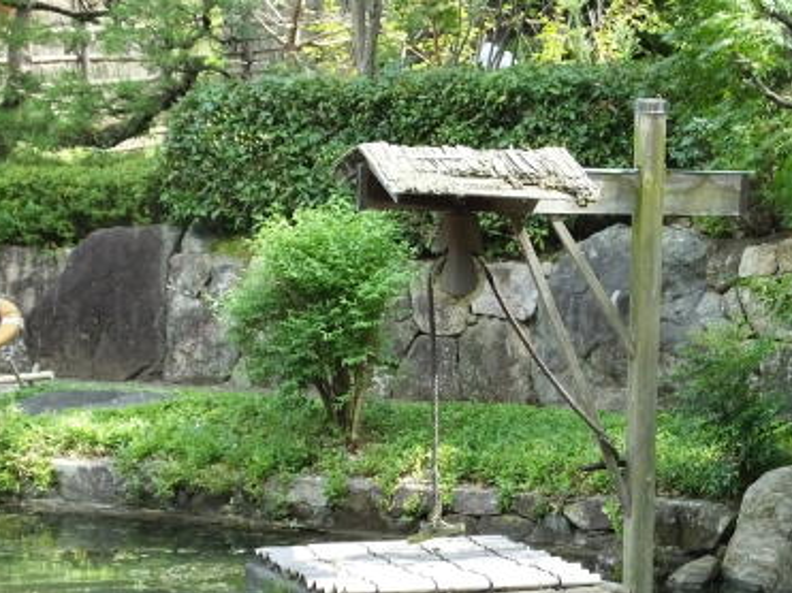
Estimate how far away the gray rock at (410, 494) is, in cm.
1273.4
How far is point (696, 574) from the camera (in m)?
11.320
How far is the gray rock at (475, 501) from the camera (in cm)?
1253.1
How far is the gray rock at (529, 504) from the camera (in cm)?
1232.0
